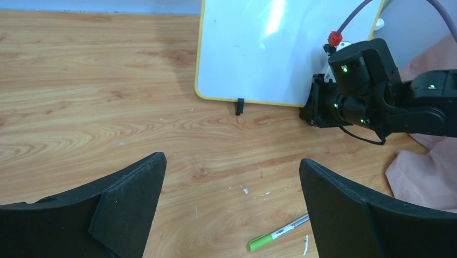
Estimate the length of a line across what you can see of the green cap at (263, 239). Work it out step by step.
Physical size ≈ 3.9 cm
Endpoints: (249, 247), (271, 236)
Apparent size = √((271 − 249)² + (247 − 236)²) = 25 px
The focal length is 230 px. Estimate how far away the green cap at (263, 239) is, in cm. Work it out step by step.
Depth = focal length × physical size ÷ apparent size = 230 × 3.9 ÷ 25 = 35.9 cm
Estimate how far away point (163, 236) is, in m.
0.35
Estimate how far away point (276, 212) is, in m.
0.41
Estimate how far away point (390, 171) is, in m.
0.50
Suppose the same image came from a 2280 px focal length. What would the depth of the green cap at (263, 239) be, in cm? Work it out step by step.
Depth = focal length × physical size ÷ apparent size = 2280 × 3.9 ÷ 25 = 355.7 cm
